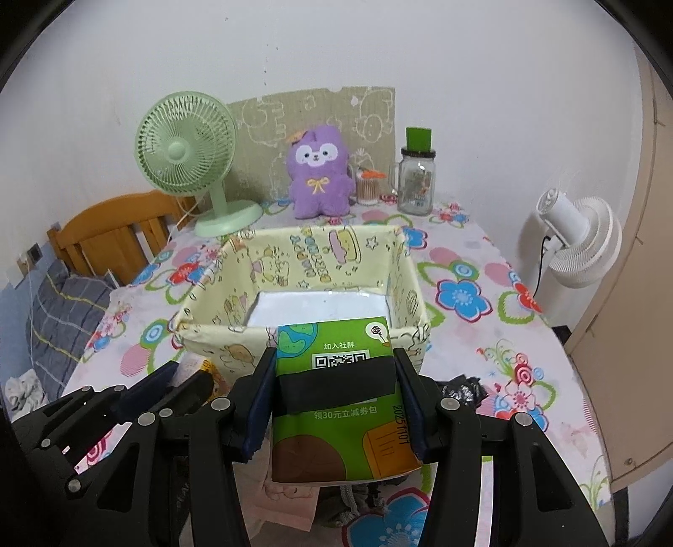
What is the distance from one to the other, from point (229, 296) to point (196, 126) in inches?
12.58

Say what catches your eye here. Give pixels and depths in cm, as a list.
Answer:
- green lid (418, 139): 41.9 cm
- green tissue pack (337, 379): 9.4 cm

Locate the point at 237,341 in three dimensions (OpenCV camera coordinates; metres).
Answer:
(-0.066, 0.036, 0.166)

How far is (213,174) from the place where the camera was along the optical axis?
41.5 centimetres

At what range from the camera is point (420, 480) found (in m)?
0.16

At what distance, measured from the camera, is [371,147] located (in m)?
0.55

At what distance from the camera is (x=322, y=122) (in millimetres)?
517

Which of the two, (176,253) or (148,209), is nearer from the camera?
(176,253)

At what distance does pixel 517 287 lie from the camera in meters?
0.32

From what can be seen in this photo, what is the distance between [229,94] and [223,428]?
682mm

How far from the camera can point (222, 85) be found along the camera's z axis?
0.44 m

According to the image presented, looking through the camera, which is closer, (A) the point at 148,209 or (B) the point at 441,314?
(B) the point at 441,314

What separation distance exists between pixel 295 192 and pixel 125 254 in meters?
0.72

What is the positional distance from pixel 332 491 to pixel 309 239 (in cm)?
24.0

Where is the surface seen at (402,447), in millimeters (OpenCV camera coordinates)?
(23, 54, 74)

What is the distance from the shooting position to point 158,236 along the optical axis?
675mm

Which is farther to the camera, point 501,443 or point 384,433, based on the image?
point 384,433

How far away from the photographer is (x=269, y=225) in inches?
20.66
